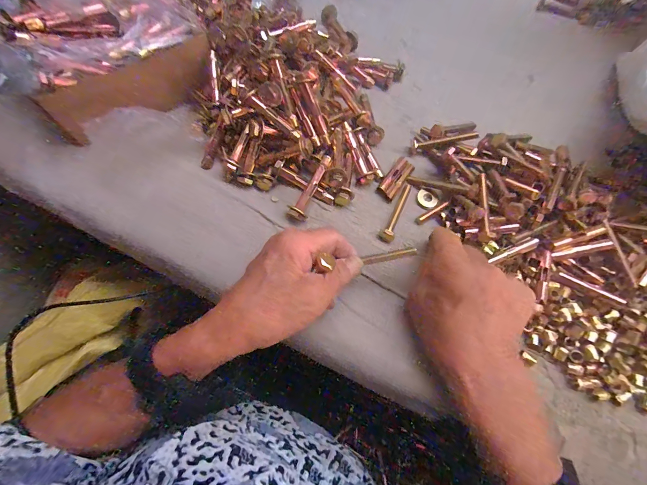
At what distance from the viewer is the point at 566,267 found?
0.891 feet

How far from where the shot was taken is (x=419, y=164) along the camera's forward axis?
1.044 ft

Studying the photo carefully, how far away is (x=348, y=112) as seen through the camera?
323 millimetres

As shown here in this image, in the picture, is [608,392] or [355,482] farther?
[355,482]

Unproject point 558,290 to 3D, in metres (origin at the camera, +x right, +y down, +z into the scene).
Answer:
(0.195, 0.040, 0.257)

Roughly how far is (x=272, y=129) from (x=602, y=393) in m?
0.344

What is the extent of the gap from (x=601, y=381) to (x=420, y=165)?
23.5cm

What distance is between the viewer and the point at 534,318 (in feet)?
0.824

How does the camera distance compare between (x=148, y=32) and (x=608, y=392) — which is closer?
(x=608, y=392)

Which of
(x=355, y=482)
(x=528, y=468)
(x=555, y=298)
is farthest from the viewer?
(x=355, y=482)

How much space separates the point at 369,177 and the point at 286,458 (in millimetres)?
263

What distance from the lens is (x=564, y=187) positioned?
27.3cm

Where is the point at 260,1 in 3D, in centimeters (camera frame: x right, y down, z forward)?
(-7.0, -26.7, 34.2)

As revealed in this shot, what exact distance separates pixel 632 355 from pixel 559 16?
42.1cm

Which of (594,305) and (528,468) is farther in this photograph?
(594,305)

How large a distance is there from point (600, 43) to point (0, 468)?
67.5cm

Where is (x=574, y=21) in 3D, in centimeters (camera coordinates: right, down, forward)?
(32.3, -28.4, 39.6)

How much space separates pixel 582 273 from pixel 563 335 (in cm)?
5.9

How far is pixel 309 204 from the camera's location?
0.926 ft

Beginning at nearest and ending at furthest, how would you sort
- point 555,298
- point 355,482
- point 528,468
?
point 528,468 → point 555,298 → point 355,482

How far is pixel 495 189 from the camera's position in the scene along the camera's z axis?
0.280 m

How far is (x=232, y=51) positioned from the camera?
0.296 metres

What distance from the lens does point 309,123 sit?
295 millimetres
